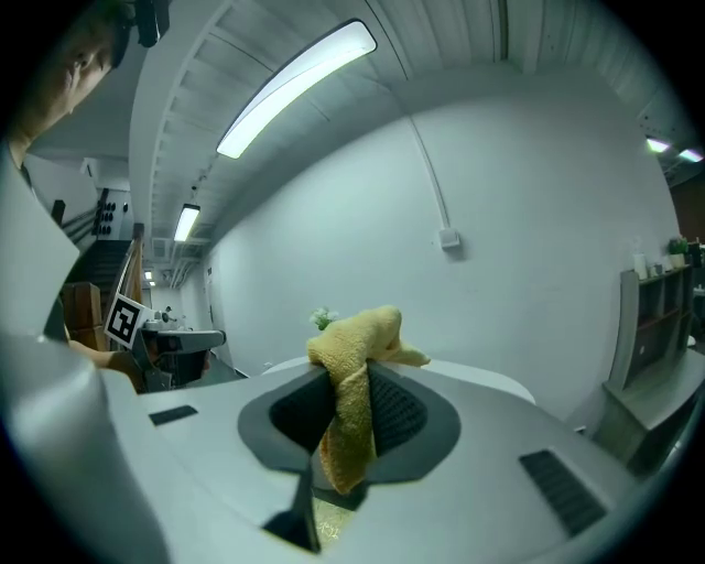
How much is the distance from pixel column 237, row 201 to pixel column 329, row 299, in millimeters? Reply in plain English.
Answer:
My estimate is 2015 millimeters.
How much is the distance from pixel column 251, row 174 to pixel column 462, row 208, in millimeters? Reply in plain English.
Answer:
My estimate is 2098 millimeters.
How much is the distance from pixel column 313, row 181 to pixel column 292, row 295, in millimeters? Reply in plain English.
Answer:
My estimate is 927 millimeters.
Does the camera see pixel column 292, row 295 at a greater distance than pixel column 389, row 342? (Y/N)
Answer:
Y.
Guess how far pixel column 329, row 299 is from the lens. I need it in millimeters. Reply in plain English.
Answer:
Roughly 1114 millimeters from the viewpoint.
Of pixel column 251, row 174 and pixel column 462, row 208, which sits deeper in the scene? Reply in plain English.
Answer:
That's pixel column 251, row 174.
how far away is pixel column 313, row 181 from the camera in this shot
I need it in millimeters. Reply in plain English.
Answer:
I'd estimate 1159 millimeters.
